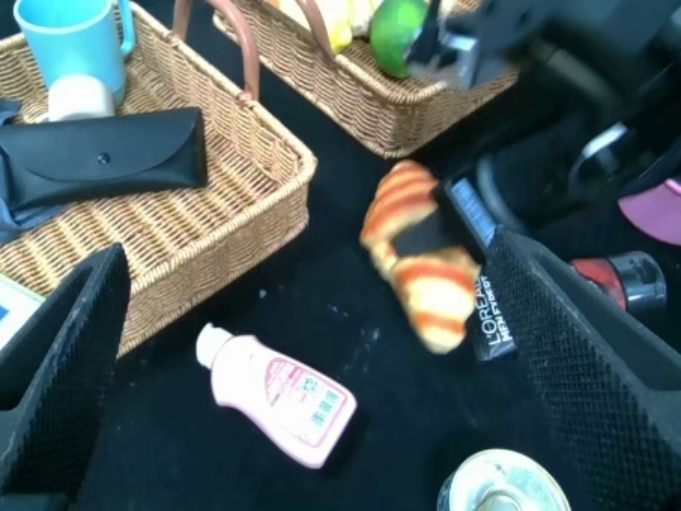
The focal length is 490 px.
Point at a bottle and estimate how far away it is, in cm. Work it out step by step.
Pixel: (299, 406)
Endpoints: (198, 349), (340, 436)
Apparent span = √((340 − 198)² + (436 − 349)²) = 167 px
Actual span ≈ 10.9 cm
Distance = focal length × actual span / apparent span = 490 × 10.9 / 167 = 32.0 cm
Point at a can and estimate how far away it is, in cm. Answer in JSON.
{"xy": [499, 493], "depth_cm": 27.1}
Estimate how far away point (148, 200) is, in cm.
41.9
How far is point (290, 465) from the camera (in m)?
0.311
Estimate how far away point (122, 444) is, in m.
0.319
